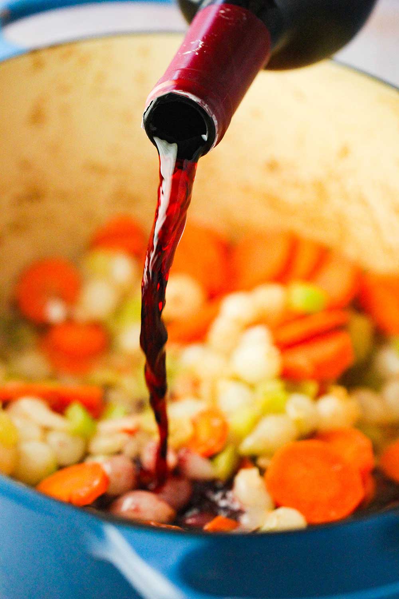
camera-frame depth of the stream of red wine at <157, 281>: 0.372 m
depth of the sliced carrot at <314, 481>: 0.399 m
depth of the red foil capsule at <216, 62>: 0.313 m
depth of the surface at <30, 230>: 0.502 m
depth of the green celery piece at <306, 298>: 0.497 m
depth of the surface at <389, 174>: 0.444 m
